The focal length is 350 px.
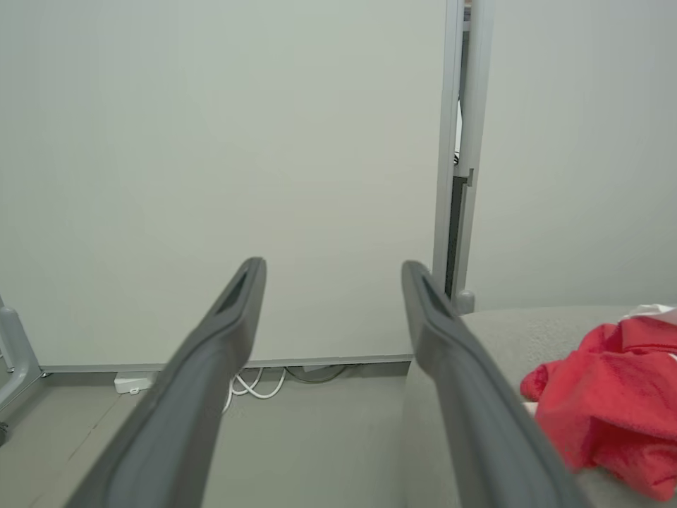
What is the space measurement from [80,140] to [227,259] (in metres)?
0.348

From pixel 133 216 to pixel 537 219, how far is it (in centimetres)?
80.5

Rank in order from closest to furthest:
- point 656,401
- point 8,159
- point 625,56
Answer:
point 656,401 → point 625,56 → point 8,159

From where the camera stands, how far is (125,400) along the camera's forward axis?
0.812m

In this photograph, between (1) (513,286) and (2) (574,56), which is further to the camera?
(1) (513,286)

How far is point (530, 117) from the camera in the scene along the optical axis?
61.2 centimetres

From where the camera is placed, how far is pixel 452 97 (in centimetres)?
60.6

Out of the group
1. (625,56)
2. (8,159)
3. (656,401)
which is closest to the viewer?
(656,401)

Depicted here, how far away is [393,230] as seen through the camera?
0.698 metres

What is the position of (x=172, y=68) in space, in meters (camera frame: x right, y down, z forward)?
(-0.289, -0.321, 0.588)

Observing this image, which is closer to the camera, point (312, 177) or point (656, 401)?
point (656, 401)

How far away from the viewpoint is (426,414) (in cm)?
38.6

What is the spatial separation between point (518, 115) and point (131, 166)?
2.367ft

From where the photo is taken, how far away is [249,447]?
68.7cm

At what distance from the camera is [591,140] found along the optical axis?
62.3 cm

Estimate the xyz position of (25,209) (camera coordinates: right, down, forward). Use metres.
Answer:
(-0.636, -0.091, 0.677)

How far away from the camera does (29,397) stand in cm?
82.8

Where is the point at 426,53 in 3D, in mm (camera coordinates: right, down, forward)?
(148, -340, 579)

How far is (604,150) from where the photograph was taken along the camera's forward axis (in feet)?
2.066

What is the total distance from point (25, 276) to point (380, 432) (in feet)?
2.744

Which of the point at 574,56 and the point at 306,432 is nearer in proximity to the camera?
the point at 574,56

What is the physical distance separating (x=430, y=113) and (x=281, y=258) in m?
0.398

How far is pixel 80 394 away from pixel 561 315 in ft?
3.419
